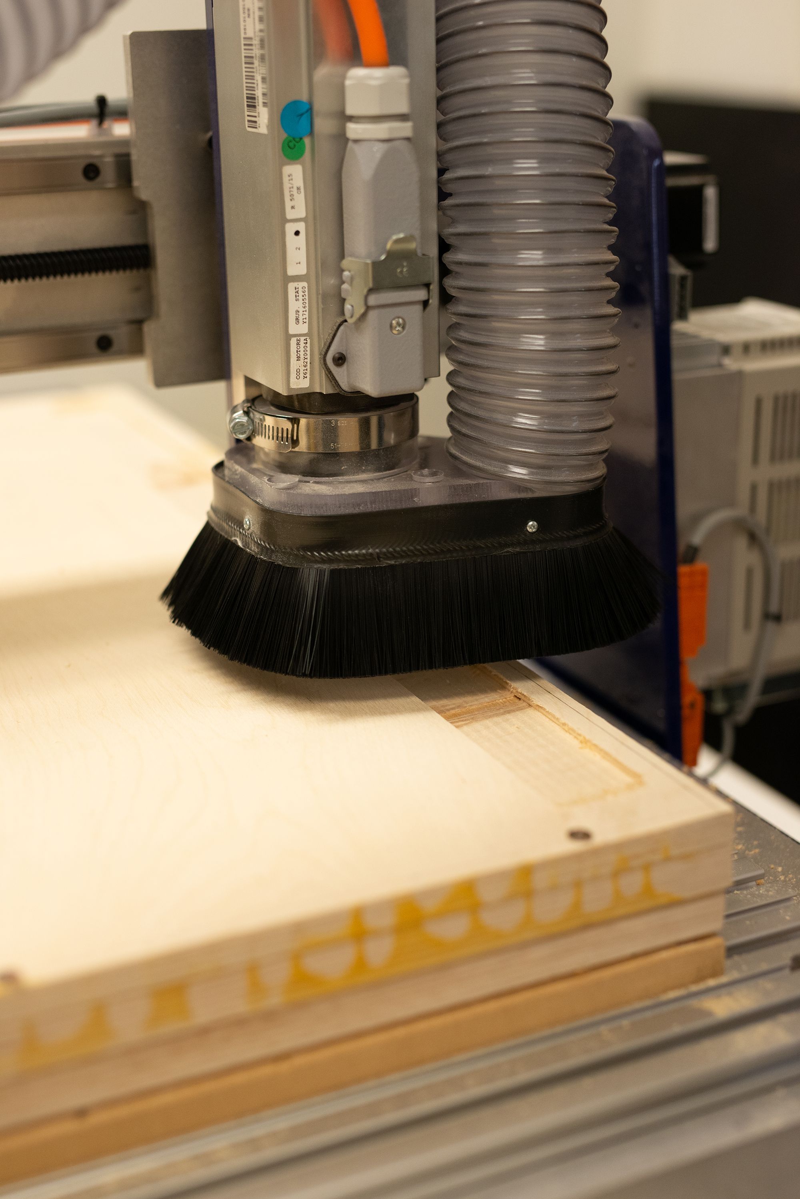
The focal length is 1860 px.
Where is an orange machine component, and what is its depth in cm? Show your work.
Pixel: (690, 649)
Endpoints: (690, 764), (692, 563)
Size in the image = sqrt((692 - 690)^2 + (764 - 563)^2) = 201 px
True size: about 10.9 cm
Distance from the camera = focal length * true size / size in the image = 1860 * 10.9 / 201 = 100.9 cm
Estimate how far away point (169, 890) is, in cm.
69.9
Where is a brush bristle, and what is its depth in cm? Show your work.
Pixel: (410, 607)
Endpoints: (173, 614), (655, 599)
Size in the image = sqrt((655 - 173)^2 + (614 - 599)^2) = 482 px
True size: about 21.3 cm
Distance from the camera = focal length * true size / size in the image = 1860 * 21.3 / 482 = 82.2 cm
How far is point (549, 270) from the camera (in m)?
0.805
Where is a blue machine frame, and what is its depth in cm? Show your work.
Pixel: (641, 450)
Endpoints: (641, 124), (641, 733)
Size in the image = 733 - 124 = 609 px
True size: about 30.9 cm
Distance from the camera = focal length * true size / size in the image = 1860 * 30.9 / 609 = 94.4 cm
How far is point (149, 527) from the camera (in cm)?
108.7
